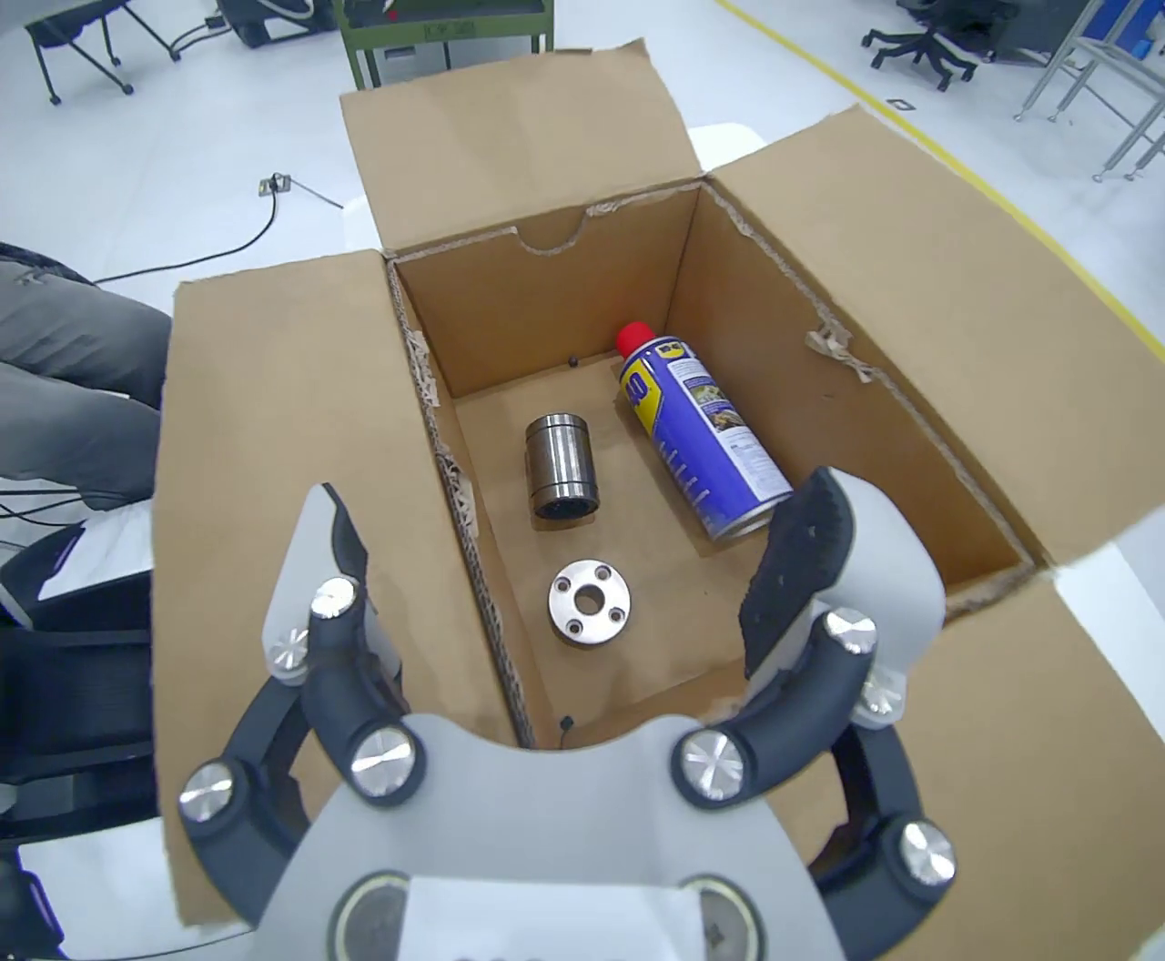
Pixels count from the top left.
What distance is there between the spray can near (722, 469) and the round metal flange near (588, 591)? Tell me briefly.
=> 13.0 centimeters
Does the width of the round metal flange near (588, 591) exceed 4.7 centimeters? Return a boolean.
=> True
Find the depth of the spray can near (722, 469). Tell me briefly.
=> Somewhere near 28.8 centimeters.
Work out how far the round metal flange near (588, 591) is from the camera's viewpoint. Tell me briefly.
=> Roughly 32.1 centimeters from the viewpoint.
